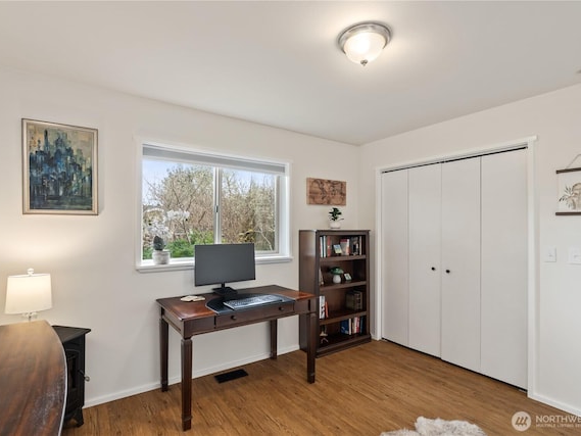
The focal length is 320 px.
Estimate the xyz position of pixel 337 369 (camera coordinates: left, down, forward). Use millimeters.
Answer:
(-454, 1467, 3096)

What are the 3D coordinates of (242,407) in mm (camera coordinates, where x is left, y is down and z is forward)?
(367, 1447, 2403)

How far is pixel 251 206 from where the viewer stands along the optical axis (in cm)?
337

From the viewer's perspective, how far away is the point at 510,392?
2.72m

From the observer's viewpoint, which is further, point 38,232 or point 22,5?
point 38,232

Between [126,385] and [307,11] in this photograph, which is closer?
[307,11]

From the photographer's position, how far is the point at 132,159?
2550 mm

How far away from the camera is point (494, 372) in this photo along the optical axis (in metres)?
2.92

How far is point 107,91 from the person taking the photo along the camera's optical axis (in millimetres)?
2441

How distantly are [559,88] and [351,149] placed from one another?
6.81ft

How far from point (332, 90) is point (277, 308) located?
6.01 feet

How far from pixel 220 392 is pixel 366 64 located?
8.93 ft

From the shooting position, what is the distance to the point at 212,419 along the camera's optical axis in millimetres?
2257

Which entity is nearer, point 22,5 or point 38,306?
point 22,5

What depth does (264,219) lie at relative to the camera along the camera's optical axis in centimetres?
348

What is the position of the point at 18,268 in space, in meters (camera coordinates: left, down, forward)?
(1.87, 0.34, 2.11)

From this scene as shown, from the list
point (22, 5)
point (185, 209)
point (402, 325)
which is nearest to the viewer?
point (22, 5)

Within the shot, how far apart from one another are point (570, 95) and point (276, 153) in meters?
2.47

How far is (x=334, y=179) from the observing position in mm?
3947

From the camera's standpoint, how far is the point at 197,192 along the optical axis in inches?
118

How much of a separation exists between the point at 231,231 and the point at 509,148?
2652 mm

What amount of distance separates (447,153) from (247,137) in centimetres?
202

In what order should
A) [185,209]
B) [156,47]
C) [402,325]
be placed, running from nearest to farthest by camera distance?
[156,47] < [185,209] < [402,325]
